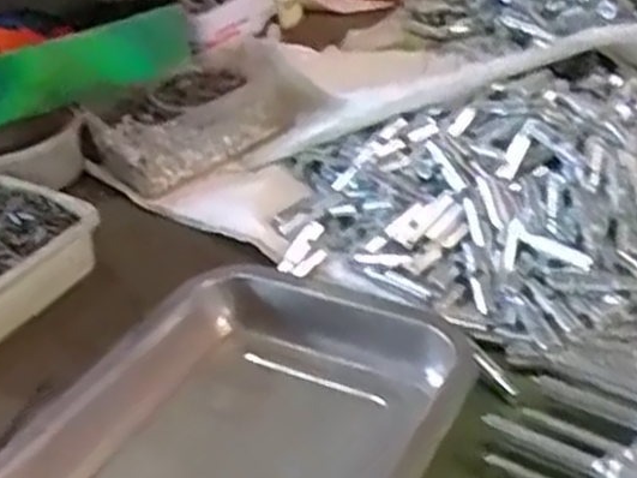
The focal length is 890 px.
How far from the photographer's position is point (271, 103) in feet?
2.486

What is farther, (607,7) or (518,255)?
(607,7)

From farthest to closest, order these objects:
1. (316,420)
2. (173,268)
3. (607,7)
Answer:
(607,7)
(173,268)
(316,420)

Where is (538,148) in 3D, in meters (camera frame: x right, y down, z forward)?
(0.148, -0.061, 0.610)

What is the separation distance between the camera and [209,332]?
0.538 m

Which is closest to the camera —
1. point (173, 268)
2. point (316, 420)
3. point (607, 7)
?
point (316, 420)

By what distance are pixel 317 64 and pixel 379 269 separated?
0.848 ft

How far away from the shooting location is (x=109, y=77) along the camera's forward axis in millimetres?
802

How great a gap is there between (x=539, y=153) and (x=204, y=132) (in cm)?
27.5

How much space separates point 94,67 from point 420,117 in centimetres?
30.9

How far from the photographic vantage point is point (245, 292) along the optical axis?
1.822 ft

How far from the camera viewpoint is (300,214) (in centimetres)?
63.9

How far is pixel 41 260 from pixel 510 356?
308 millimetres

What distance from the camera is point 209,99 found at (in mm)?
724

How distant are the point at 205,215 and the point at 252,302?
0.132 meters

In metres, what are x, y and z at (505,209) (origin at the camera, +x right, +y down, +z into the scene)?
(0.120, -0.019, 0.581)

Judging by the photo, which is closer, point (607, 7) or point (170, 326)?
point (170, 326)

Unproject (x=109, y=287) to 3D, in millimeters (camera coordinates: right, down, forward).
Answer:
(-148, 34, 623)

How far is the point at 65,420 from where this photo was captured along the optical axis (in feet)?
1.547

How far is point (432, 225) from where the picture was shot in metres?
0.592

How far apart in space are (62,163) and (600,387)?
0.451 metres

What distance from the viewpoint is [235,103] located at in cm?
73.9
